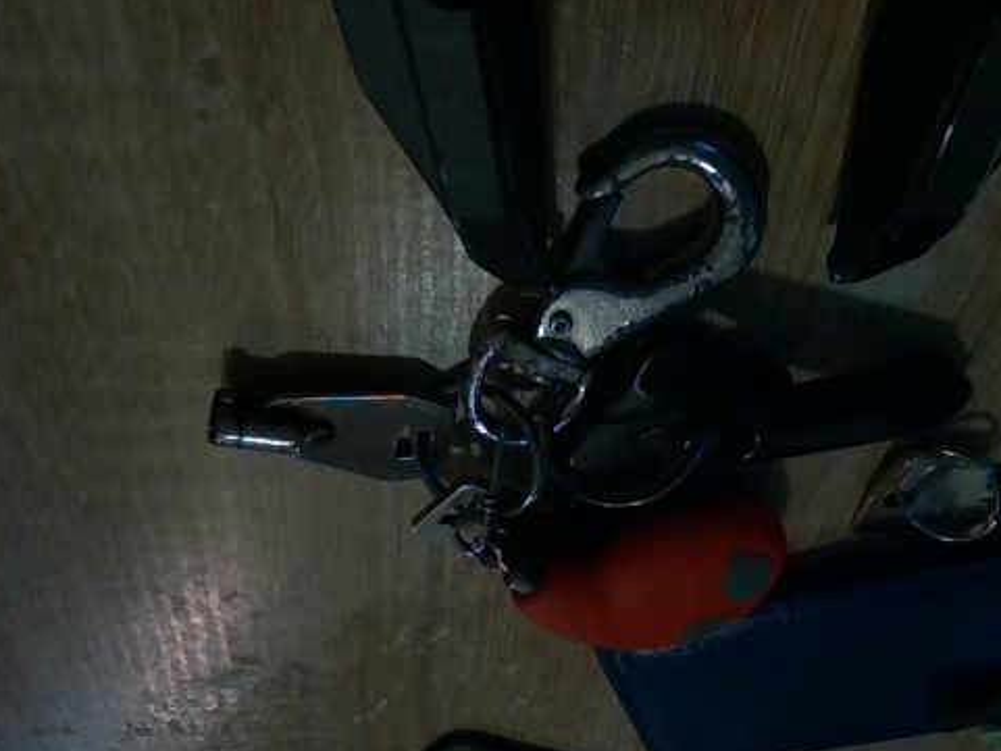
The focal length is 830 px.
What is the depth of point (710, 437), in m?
0.13
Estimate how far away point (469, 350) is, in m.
0.13
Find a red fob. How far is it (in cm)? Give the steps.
Location: (687, 571)
Opposite edges: (557, 631), (779, 522)
Size in pixels = sqrt((779 - 557)^2 + (631 - 522)^2) = 247 px
Real size ≈ 4.4 cm
Depth = focal length * real size / size in pixels = 830 * 4.4 / 247 = 14.8 cm
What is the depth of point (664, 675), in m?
0.18
